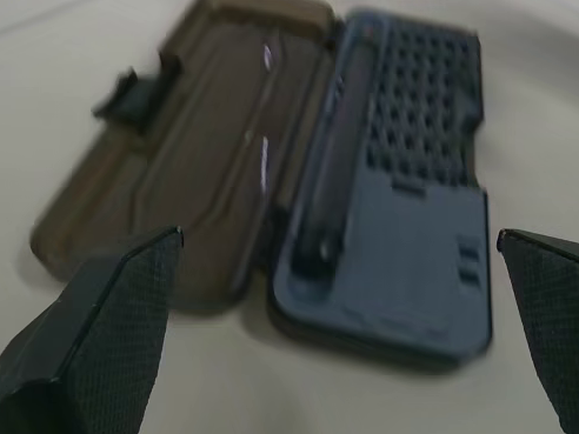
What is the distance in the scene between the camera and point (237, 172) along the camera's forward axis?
202 millimetres

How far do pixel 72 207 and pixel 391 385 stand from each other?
136 mm

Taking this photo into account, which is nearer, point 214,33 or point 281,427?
point 281,427

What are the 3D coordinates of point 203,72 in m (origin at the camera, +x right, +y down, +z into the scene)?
(-0.045, -0.075, 0.240)

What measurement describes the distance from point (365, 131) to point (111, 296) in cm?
16.0

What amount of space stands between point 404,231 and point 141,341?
0.123 m

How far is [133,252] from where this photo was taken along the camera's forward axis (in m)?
0.080

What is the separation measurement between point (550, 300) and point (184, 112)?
18.1 cm

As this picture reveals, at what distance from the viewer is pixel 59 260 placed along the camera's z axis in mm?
167

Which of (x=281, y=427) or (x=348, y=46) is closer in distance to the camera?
(x=281, y=427)

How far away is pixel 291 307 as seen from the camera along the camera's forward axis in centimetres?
15.6

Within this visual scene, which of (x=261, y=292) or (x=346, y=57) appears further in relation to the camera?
(x=346, y=57)

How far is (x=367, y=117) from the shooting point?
214 mm

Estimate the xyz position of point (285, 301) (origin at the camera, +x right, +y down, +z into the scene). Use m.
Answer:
(-0.001, 0.028, 0.157)

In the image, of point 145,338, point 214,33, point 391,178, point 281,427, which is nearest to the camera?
point 145,338

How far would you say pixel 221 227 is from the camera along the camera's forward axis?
184 mm

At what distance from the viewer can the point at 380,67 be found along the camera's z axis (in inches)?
9.31

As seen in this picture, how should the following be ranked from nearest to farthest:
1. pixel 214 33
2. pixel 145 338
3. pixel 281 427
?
pixel 145 338
pixel 281 427
pixel 214 33

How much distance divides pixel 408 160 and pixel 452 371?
88mm

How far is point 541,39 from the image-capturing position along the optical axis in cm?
30.2

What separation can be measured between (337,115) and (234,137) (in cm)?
4.8

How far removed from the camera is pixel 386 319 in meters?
0.156

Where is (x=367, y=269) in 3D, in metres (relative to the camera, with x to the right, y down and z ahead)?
(0.028, 0.019, 0.167)
